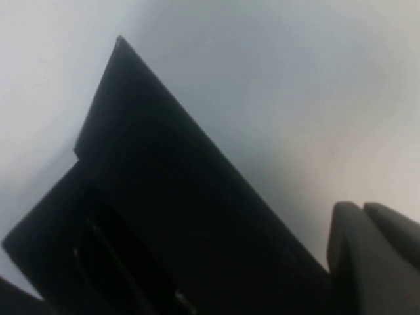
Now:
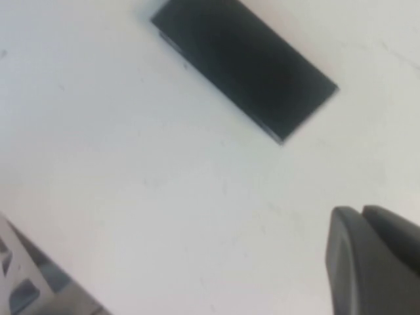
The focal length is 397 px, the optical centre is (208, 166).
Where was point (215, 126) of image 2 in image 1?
out of view
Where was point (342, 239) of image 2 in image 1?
on the gripper
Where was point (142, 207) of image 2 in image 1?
out of view
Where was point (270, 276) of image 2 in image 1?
out of view
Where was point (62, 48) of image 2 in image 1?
out of view
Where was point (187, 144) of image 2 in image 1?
out of view
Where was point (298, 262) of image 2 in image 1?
out of view
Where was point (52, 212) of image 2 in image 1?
out of view
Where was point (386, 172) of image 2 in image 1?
out of view
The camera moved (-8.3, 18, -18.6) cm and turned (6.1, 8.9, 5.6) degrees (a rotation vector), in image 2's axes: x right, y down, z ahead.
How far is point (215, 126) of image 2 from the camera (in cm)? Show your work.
Match in image 1: out of view, so can't triangulate
Depth by eye ≈ 40.4 cm
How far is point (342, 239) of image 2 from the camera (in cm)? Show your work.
Match in image 1: it moves with the camera, so can't triangulate
Depth by eye ≈ 9.9 cm
